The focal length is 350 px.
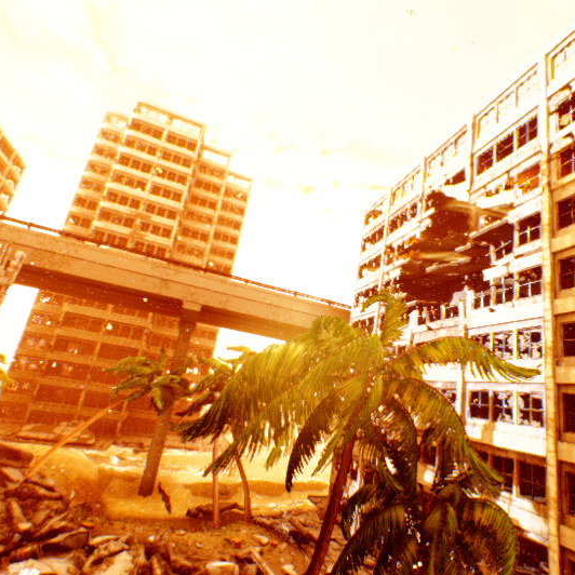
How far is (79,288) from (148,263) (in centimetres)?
945

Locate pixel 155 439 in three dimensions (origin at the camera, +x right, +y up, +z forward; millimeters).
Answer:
(-12364, -14348, 32658)

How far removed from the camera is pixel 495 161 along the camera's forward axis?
20812 millimetres

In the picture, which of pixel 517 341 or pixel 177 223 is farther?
pixel 177 223

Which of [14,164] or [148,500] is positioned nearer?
[148,500]

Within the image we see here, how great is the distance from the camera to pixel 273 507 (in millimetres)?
31261

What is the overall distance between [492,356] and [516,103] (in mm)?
19758

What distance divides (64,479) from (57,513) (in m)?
11.1

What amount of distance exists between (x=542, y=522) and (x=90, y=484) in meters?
32.4

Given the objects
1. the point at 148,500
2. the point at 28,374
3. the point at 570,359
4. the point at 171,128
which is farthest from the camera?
the point at 171,128

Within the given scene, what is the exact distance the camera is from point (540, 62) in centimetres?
1911

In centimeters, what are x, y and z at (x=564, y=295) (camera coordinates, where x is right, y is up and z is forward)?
(1220, -37, 1449)

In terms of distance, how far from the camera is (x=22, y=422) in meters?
45.4

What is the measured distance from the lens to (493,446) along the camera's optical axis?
15776 millimetres

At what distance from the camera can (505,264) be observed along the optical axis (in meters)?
18.0

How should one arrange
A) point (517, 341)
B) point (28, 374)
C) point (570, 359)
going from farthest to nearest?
point (28, 374) → point (517, 341) → point (570, 359)

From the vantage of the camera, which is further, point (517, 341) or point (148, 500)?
point (148, 500)

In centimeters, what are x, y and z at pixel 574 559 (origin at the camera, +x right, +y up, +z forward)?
(1046, -992, 1152)

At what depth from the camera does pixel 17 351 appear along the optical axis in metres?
47.1

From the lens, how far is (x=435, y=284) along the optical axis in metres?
30.3

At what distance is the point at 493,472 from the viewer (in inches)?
279

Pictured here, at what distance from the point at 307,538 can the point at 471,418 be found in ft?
48.9

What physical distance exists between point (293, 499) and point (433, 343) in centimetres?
3346
